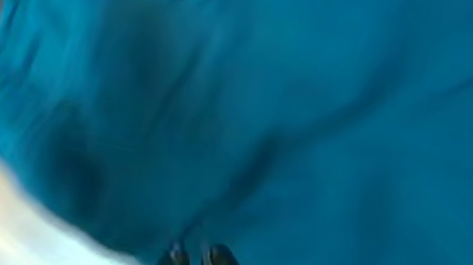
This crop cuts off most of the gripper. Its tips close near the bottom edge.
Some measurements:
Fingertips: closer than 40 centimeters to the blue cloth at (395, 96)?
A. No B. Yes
B
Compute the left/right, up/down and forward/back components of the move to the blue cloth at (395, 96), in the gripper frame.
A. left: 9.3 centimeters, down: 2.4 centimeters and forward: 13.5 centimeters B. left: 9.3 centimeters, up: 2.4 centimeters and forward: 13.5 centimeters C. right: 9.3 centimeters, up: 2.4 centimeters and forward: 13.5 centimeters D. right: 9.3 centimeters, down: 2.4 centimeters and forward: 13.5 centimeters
D
